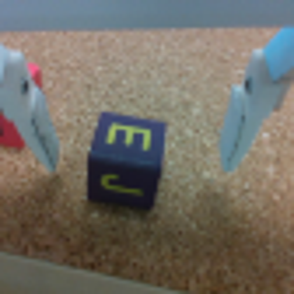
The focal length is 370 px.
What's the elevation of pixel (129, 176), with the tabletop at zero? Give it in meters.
0.025
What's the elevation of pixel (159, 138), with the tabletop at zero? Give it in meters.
0.035
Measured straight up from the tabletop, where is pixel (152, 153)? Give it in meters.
0.035
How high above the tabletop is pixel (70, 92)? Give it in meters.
0.000
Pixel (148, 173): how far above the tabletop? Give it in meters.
0.029
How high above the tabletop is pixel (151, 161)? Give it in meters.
0.034
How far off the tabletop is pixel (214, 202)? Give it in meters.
0.000
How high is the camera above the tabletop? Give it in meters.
0.163
